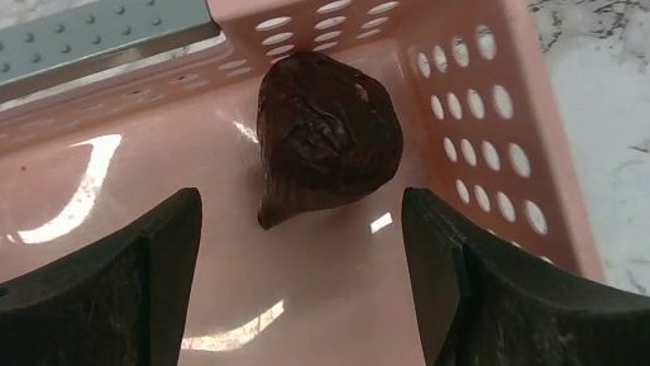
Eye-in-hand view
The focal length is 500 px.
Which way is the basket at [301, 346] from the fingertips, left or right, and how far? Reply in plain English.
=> The horizontal offset in the image from the tool tip to the basket is 0.002 metres left.
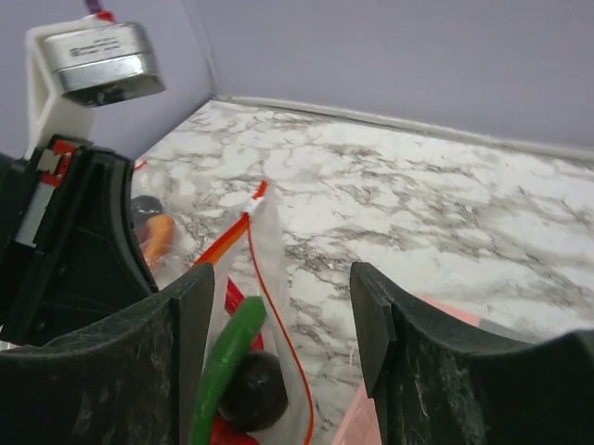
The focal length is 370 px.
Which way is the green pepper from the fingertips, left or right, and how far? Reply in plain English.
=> The horizontal offset in the image from the tool tip to the green pepper is 0.040 metres left.
